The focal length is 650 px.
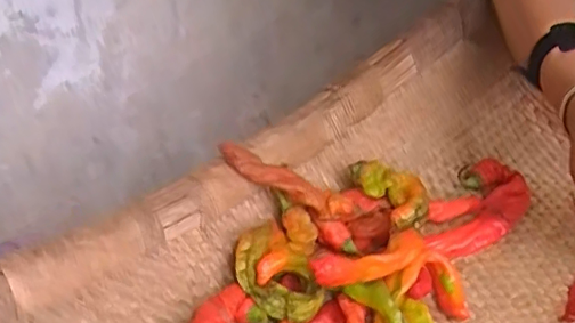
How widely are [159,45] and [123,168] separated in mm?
215

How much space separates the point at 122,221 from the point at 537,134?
46.0 cm

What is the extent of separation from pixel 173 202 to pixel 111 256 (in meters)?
0.059

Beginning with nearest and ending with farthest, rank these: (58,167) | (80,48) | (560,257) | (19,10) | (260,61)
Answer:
(560,257), (19,10), (80,48), (58,167), (260,61)

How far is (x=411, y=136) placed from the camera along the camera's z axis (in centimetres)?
63.0

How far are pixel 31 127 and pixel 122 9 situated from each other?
19.4cm

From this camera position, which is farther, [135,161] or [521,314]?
[135,161]

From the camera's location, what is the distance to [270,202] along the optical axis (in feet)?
1.758

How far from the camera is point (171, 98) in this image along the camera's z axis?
0.988m

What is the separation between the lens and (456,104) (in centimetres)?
67.5

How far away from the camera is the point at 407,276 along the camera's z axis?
1.629 ft

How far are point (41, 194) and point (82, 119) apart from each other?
0.401 feet

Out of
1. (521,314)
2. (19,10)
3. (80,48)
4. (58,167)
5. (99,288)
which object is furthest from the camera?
(58,167)

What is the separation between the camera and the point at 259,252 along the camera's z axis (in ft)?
1.571

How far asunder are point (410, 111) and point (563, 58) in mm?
152

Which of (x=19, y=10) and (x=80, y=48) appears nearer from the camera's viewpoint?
(x=19, y=10)

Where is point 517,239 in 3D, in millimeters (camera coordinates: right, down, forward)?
(204, 69, 576)

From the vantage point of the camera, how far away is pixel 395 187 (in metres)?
0.553

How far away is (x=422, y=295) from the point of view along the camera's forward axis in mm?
498

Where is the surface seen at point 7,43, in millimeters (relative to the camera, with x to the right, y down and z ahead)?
(-332, -140, 772)

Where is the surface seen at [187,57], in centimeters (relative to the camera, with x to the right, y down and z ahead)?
(-14.8, -15.4, 96.0)

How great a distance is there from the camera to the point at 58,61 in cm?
82.3

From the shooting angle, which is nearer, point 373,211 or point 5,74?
point 373,211
